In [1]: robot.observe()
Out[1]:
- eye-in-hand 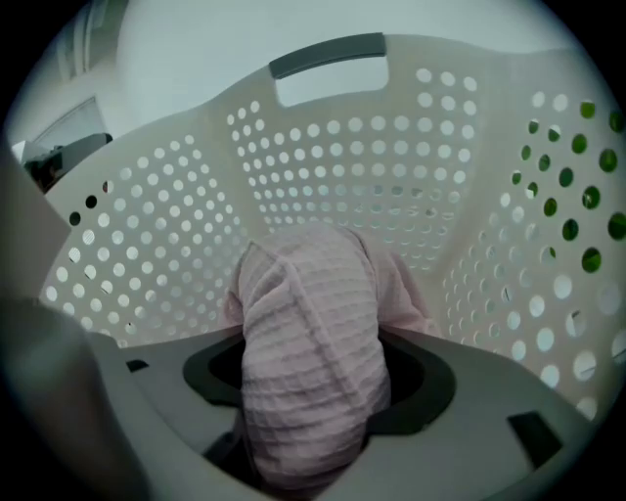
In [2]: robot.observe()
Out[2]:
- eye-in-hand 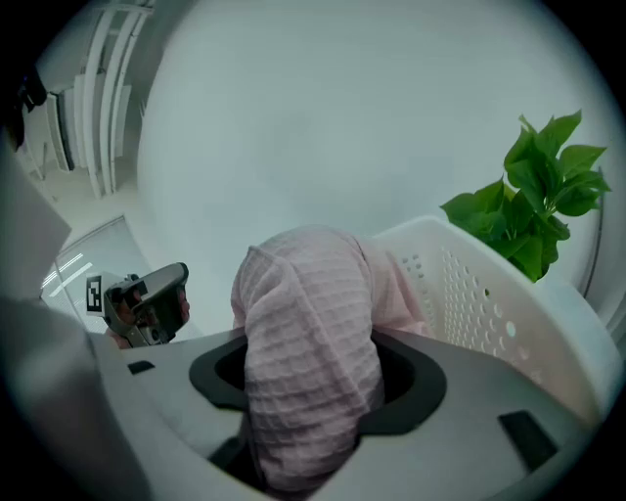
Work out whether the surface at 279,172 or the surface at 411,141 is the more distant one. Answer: I think the surface at 279,172.
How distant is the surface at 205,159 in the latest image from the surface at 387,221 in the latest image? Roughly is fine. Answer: My estimate is 82 centimeters.
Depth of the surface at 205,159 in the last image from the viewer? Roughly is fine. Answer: The depth is 54 centimeters.
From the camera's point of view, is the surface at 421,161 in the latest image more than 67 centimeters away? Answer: No.
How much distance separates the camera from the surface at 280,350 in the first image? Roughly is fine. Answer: The surface at 280,350 in the first image sits about 5 centimeters away.
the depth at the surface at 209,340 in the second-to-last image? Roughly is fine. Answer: The camera is 5 centimeters from the surface at 209,340 in the second-to-last image.
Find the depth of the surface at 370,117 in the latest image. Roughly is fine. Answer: It's about 30 centimeters away.
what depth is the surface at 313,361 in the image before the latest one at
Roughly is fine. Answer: Estimated at 5 centimeters.
